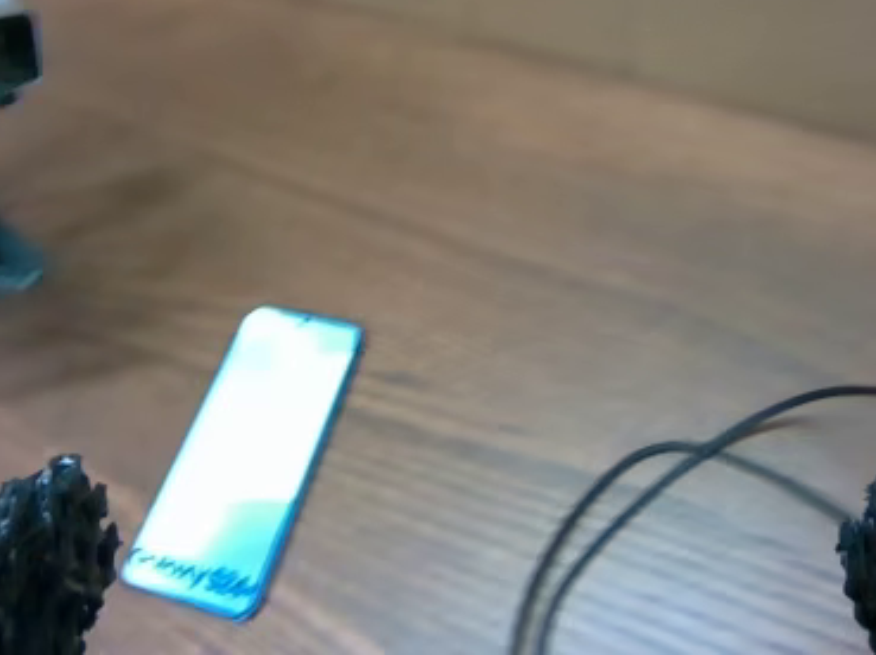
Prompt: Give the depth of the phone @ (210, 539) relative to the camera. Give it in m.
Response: 0.386 m

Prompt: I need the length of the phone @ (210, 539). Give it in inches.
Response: 6.3 in

